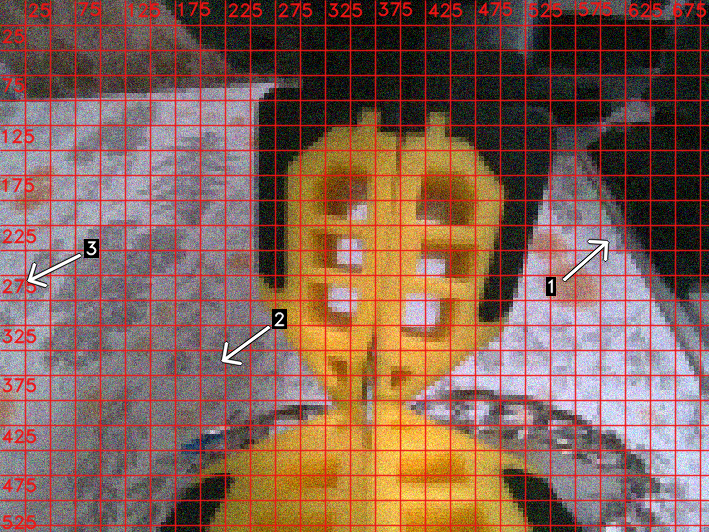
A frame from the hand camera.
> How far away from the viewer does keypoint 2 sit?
That's 0.287 meters.
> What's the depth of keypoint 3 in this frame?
It's 0.351 meters away.
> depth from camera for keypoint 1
I'd estimate 0.328 meters.
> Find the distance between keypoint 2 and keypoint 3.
It comes to 0.198 meters.
